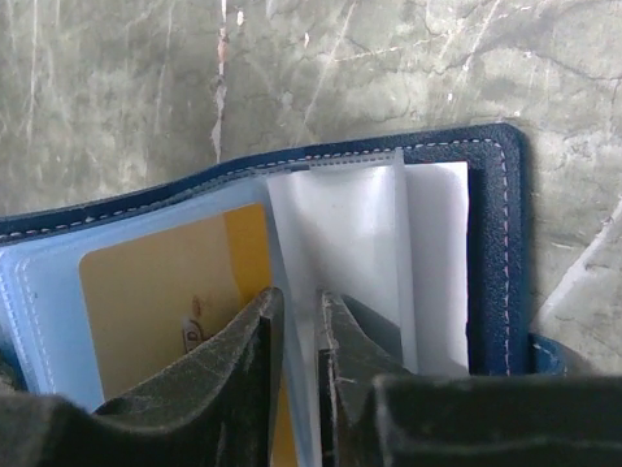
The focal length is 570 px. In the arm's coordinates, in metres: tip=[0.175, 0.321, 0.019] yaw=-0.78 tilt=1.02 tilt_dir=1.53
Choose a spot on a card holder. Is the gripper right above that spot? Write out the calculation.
Card holder: at (483, 145)
Going straight down, the gripper lands at: (298, 303)
Gap right in the image ≈ 0.045 m
Gap up in the image ≈ 0.042 m
Image right, in the arm's axes = (cos(yaw), sin(yaw)) = (cos(-0.78), sin(-0.78)) = (0.711, -0.703)
Image up, in the arm's axes = (-sin(yaw), cos(yaw)) = (0.703, 0.711)
Move = gap right × image right + gap up × image up = 0.045 × (0.711, -0.703) + 0.042 × (0.703, 0.711) = (0.062, -0.002) m
Goal = tip + move = (0.175, 0.321) + (0.062, -0.002) = (0.237, 0.319) m
Distance to move = √(0.062² + (-0.002)²) = 0.062 m
Lined up (within 0.02 m)? 0.062 ≥ 0.02, so no
